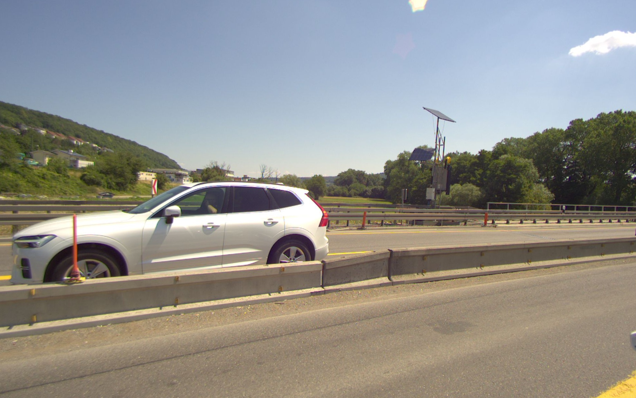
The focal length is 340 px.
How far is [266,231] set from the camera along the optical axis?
5.44 meters

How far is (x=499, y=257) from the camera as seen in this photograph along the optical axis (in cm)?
695

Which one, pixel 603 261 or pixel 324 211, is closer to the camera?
pixel 324 211

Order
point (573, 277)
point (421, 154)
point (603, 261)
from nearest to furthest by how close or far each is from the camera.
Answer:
point (573, 277)
point (603, 261)
point (421, 154)

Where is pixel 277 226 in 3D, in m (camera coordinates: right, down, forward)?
(-0.66, 0.44, 5.58)

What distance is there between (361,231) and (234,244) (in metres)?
8.42

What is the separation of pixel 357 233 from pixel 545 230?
10.6 m

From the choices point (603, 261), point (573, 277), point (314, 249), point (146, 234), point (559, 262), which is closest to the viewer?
point (146, 234)

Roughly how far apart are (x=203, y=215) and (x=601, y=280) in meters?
7.20

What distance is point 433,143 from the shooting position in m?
19.0

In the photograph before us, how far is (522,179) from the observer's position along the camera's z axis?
7741 centimetres

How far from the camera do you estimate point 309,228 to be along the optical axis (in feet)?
19.2

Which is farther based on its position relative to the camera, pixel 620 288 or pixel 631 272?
pixel 631 272

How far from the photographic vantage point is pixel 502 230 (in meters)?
15.6

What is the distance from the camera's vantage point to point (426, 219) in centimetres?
1826

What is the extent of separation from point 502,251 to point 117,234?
692 centimetres

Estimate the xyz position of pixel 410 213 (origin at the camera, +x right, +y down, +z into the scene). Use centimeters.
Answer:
(461, 69, 1700)

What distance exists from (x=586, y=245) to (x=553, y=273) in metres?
2.58

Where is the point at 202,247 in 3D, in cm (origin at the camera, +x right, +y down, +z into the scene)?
(-171, 69, 500)

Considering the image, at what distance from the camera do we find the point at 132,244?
180 inches

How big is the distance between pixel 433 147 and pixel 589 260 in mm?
11567

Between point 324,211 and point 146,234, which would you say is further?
point 324,211

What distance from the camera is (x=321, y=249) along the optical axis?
607cm
